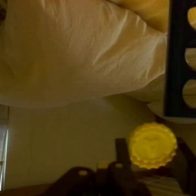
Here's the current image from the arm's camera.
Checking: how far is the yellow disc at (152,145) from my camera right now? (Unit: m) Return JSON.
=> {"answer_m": 0.153}
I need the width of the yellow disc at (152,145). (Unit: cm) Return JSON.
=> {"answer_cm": 3.1}
